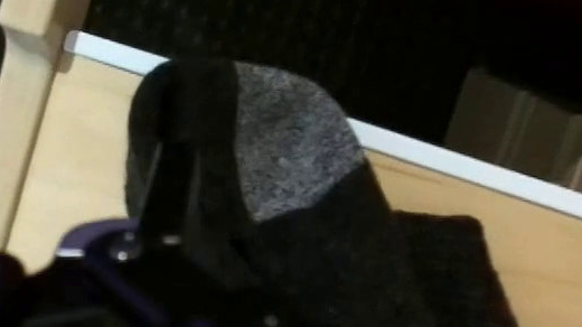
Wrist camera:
farther from viewpoint the spot at (x=441, y=47) vs the spot at (x=264, y=268) ... spot at (x=441, y=47)
depth of the spot at (x=25, y=241) (millimetres) ... 321
the spot at (x=324, y=119) distance to camera (millimetres) ... 301
viewer distance to the spot at (x=575, y=282) (millimetres) ... 333
est. distance the spot at (x=264, y=268) to the spot at (x=25, y=241) (millimetres) ... 103
farther from viewpoint the spot at (x=213, y=169) vs the spot at (x=390, y=103) ... spot at (x=390, y=103)
